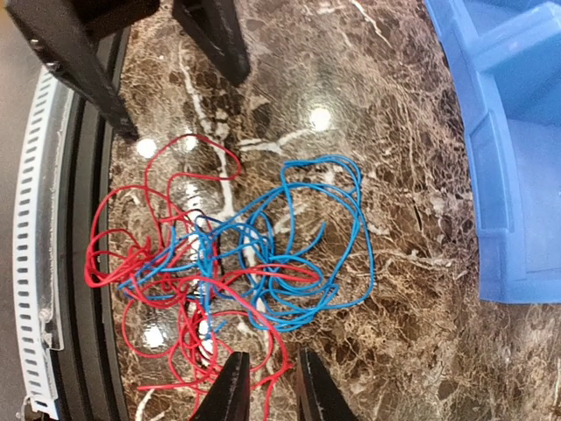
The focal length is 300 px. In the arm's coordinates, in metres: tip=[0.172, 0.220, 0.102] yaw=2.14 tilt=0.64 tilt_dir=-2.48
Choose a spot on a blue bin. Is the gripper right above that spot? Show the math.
Blue bin: at (501, 44)
Going straight down, the gripper lands at: (284, 321)
Offset right in the image ≈ 0.140 m
Offset up in the image ≈ 0.156 m
Image right, in the arm's axes = (cos(yaw), sin(yaw)) = (cos(2.14), sin(2.14)) = (-0.539, 0.842)
Image up, in the arm's axes = (-sin(yaw), cos(yaw)) = (-0.842, -0.539)
Move = offset right × image right + offset up × image up = 0.140 × (-0.539, 0.842) + 0.156 × (-0.842, -0.539) = (-0.207, 0.034) m
Goal = tip + move = (0.172, 0.220) + (-0.207, 0.034) = (-0.035, 0.254) m
Distance to move = √((-0.207)² + 0.034²) = 0.210 m
Lined up (within 0.02 m)? 0.210 ≥ 0.02, so no
